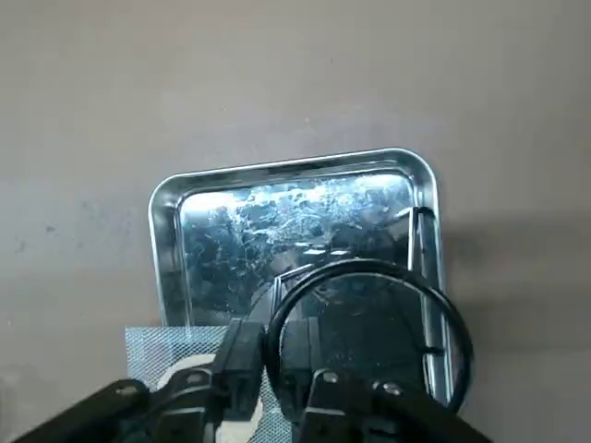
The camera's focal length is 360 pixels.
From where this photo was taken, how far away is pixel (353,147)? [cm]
Roughly 25.7 cm from the viewpoint.

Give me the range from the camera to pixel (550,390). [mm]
It's about 244 mm away.

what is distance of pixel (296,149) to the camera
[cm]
Somewhere near 26.4 cm.

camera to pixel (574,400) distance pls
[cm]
The depth is 24.1 cm.

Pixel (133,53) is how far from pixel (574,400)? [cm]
approx 41.0 cm

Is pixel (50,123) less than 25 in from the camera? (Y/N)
Y

